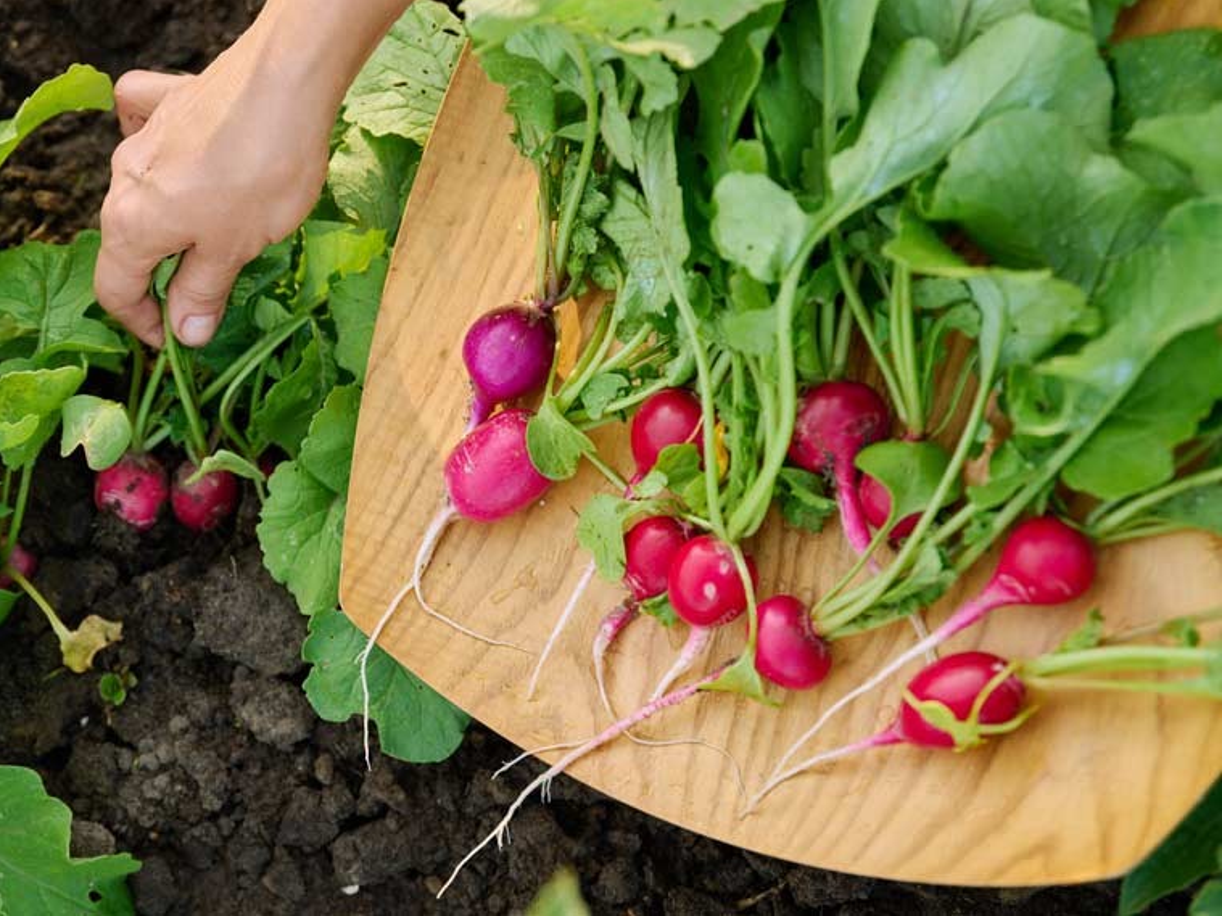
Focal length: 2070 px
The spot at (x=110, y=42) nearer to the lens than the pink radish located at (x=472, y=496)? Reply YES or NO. NO
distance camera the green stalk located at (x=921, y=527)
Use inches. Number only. 22.3
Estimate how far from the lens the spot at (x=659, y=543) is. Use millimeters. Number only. 613
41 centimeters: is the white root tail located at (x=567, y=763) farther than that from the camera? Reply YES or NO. YES
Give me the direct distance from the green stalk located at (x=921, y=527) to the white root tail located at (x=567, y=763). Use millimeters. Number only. 133
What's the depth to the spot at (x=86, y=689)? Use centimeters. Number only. 72.6
